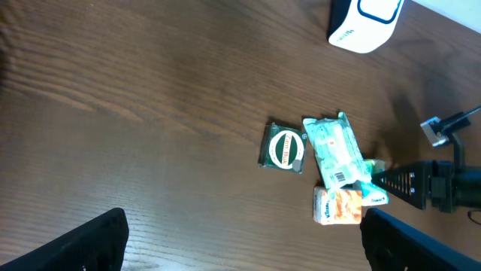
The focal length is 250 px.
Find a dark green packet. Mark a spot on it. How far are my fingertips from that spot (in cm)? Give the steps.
Where the fingertips would meet: at (240, 222), depth: about 9.5 cm
Dark green packet: at (282, 147), depth: about 35.7 cm
Ahead = object depth - fingertip depth = 35.7 - 9.5 = 26.2 cm
Right of the fingertips: about 6.0 cm
Down from the fingertips: about -1.8 cm
Total distance = sqrt(ahead^2 + right^2 + down^2) = sqrt(26.2^2 + 6.0^2 + (-1.8)^2) = 26.9 cm
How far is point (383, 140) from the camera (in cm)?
44.5
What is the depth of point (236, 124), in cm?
36.3
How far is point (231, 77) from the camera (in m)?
0.364
